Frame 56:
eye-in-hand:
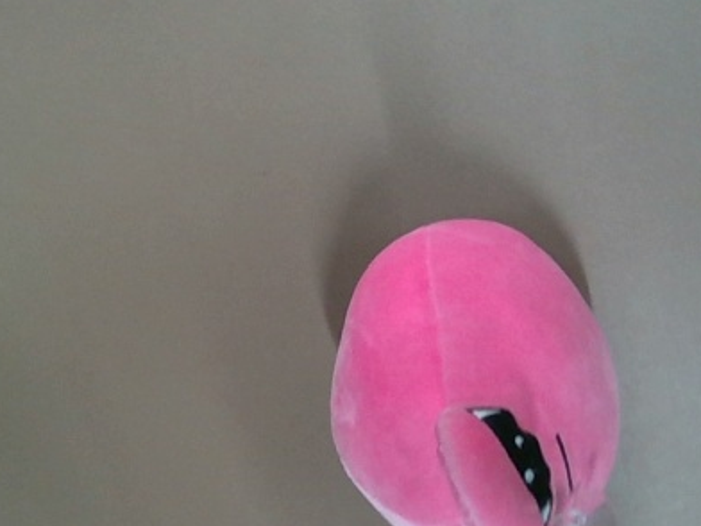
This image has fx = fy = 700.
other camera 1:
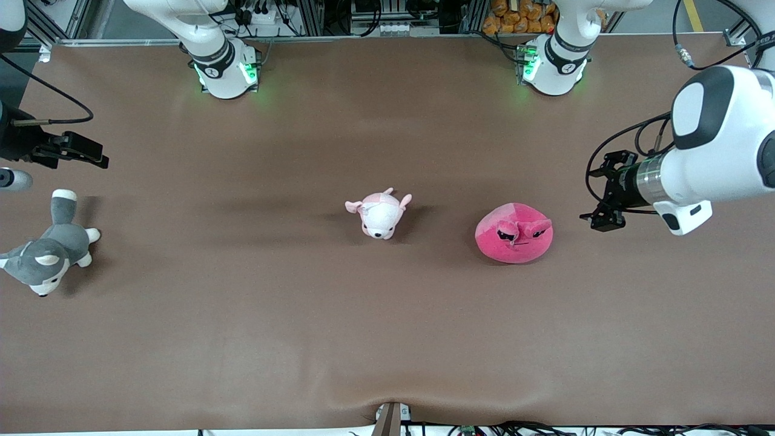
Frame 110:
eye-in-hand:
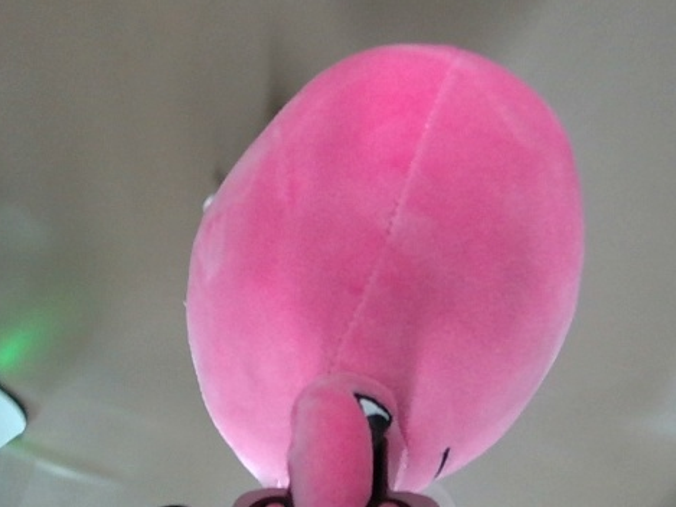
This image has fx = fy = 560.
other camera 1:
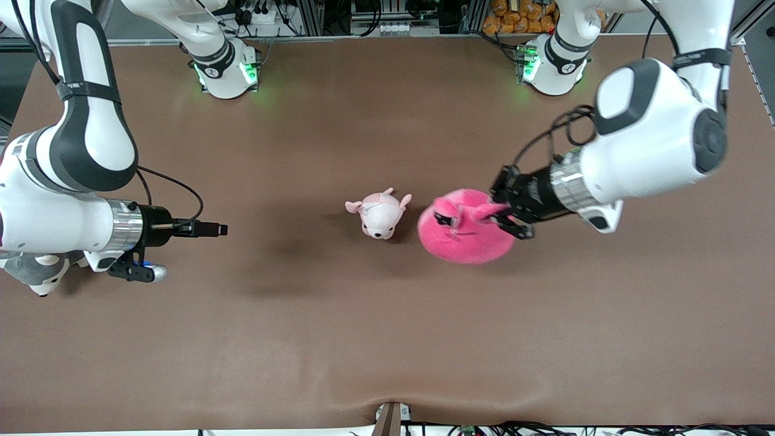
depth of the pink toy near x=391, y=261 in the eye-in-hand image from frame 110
0.165 metres
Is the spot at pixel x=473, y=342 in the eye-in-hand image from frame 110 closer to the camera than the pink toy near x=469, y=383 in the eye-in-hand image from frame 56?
yes
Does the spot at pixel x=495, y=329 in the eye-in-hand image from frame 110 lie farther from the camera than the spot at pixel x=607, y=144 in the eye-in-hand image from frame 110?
no
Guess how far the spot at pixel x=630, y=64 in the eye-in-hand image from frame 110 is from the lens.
0.385 metres
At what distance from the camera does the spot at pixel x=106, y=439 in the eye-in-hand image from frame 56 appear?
0.506 metres
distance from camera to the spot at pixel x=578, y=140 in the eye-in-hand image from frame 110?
0.425 metres
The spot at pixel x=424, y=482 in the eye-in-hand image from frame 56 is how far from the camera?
0.295 metres
